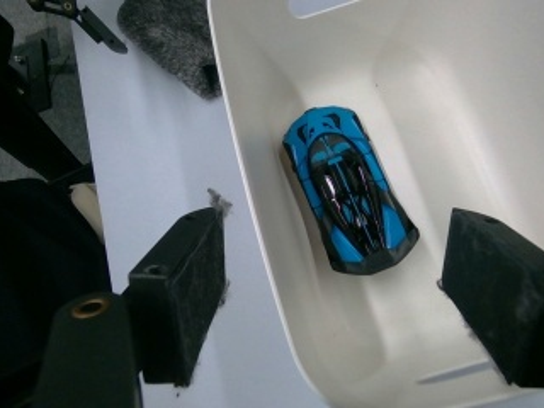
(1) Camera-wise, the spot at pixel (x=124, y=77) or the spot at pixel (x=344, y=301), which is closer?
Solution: spot at pixel (x=344, y=301)
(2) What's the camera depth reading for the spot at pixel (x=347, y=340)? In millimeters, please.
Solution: 282
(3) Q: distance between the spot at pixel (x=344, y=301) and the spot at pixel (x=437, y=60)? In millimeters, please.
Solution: 234
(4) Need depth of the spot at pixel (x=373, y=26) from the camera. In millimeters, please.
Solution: 306
